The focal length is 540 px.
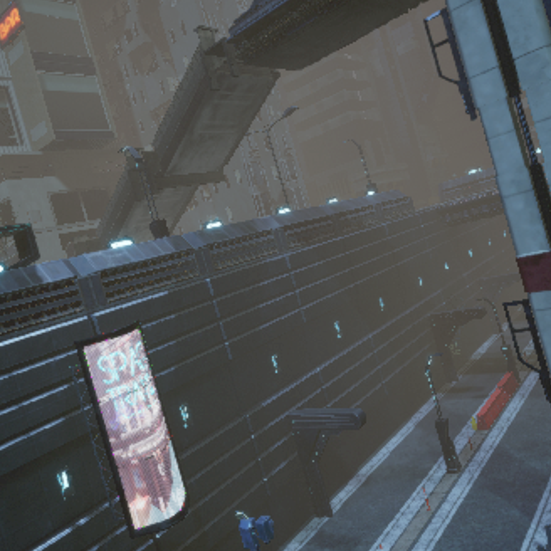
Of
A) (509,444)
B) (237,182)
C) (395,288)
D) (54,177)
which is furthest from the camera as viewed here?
(237,182)

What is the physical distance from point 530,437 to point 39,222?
33266 millimetres

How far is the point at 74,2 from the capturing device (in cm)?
4075

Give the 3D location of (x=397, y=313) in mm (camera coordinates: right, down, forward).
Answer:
(7616, 2434, 36307)

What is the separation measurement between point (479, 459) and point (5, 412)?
72.3 feet

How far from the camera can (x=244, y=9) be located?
54047 mm

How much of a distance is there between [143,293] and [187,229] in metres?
37.0

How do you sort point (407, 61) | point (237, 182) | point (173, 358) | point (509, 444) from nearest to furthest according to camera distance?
point (173, 358), point (509, 444), point (237, 182), point (407, 61)

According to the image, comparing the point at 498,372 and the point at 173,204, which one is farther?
the point at 498,372

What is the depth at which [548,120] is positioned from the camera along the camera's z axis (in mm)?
15704

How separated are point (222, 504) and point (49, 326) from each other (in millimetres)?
9788

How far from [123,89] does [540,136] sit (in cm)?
4919

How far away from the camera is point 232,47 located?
72.6 ft

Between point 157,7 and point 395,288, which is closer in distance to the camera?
point 395,288

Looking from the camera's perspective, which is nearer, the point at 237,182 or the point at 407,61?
the point at 237,182

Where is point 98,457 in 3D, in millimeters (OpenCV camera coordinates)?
(-5777, 5893, 16780)

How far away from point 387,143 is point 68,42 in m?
50.1

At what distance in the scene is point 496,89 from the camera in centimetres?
1617

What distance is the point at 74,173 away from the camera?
40896 millimetres

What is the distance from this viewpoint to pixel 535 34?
1541 cm

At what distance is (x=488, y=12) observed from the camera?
15760 mm

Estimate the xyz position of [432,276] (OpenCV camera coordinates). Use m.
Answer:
(11.36, 0.04, 42.10)

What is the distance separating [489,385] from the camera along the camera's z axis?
122 ft
